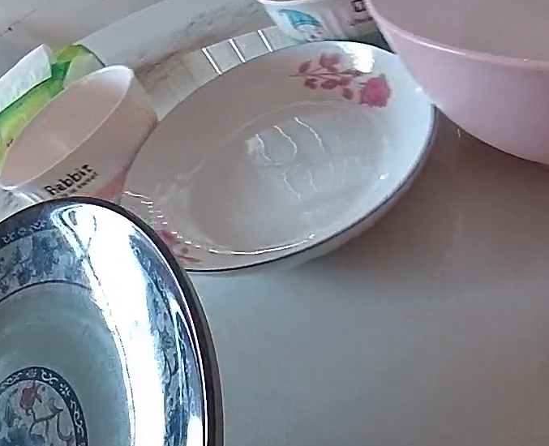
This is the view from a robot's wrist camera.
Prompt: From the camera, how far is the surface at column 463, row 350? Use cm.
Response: 17.0 cm

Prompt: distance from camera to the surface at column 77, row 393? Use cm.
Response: 14.9 cm

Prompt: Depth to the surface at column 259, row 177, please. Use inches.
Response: 11.0 in

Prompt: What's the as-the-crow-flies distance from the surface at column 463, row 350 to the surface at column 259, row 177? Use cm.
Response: 15.1 cm

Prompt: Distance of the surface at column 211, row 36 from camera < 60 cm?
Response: Yes

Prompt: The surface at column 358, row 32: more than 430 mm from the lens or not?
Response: No

